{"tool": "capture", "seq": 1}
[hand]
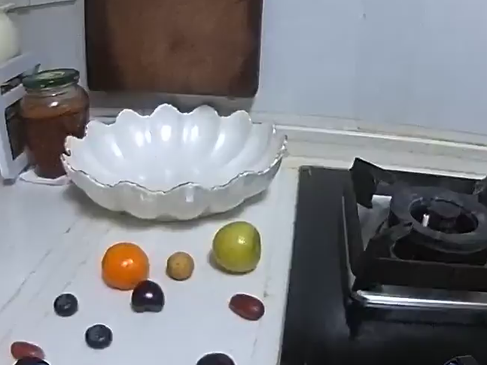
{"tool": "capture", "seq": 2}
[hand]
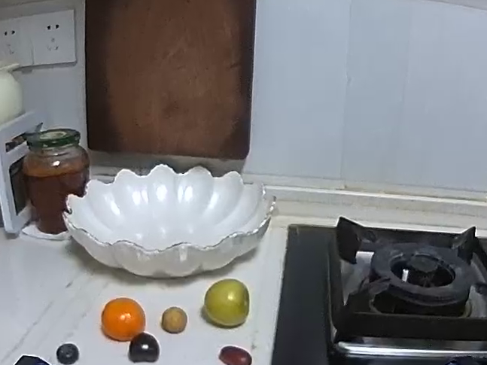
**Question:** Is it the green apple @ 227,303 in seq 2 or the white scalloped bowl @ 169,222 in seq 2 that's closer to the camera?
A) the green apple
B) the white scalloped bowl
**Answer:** A

